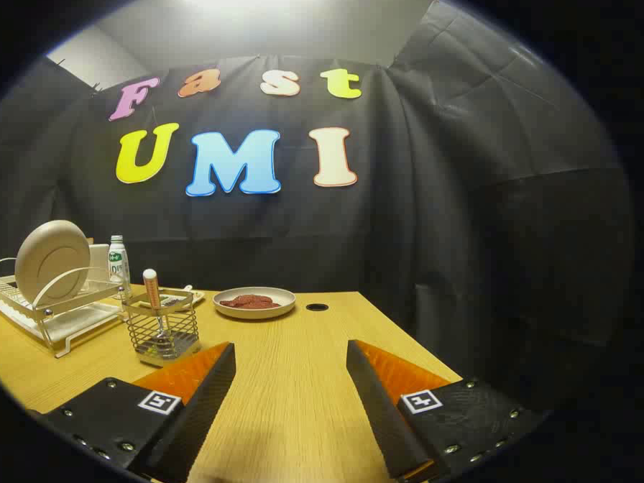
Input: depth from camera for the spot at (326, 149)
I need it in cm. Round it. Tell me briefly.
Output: The z-distance from the camera to the spot at (326, 149) is 85 cm.
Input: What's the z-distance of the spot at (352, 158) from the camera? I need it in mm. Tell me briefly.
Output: Looking through the camera, the spot at (352, 158) is about 868 mm away.
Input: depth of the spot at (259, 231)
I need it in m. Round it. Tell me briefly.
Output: Along the camera's viewing axis, the spot at (259, 231) is 0.80 m out.
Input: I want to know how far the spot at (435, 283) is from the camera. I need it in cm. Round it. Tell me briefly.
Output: Along the camera's viewing axis, the spot at (435, 283) is 73 cm out.
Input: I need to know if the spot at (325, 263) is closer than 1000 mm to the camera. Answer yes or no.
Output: Yes.
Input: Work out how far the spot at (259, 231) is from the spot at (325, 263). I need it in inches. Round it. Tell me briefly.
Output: The distance separating the spot at (259, 231) and the spot at (325, 263) is roughly 11 in.
